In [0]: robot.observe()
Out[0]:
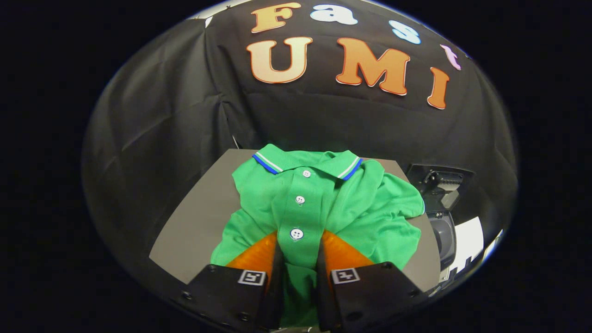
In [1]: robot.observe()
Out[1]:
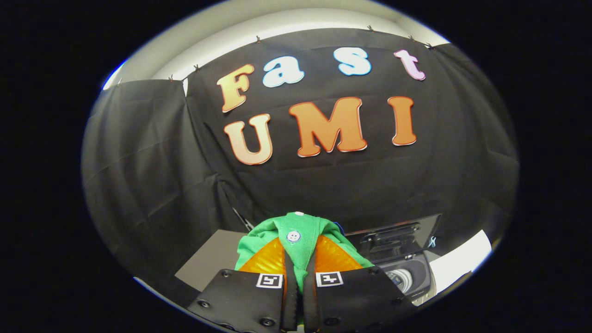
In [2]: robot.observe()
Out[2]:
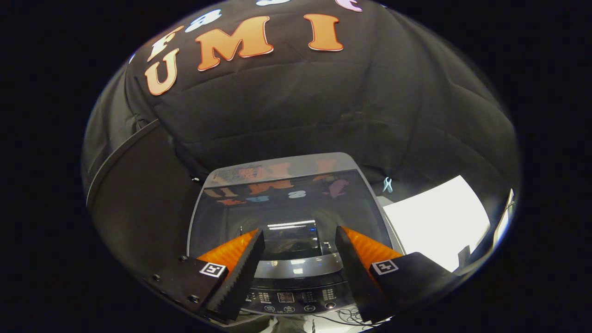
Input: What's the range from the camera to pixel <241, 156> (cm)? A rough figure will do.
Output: approximately 87cm
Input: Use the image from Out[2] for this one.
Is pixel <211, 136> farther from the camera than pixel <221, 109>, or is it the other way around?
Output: pixel <211, 136>
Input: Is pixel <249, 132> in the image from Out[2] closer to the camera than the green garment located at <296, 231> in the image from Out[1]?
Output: no
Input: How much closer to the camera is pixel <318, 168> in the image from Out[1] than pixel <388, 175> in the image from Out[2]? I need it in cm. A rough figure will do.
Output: 17cm
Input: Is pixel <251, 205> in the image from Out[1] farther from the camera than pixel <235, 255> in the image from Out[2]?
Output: yes
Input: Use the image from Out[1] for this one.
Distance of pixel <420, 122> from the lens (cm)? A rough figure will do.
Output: approximately 65cm
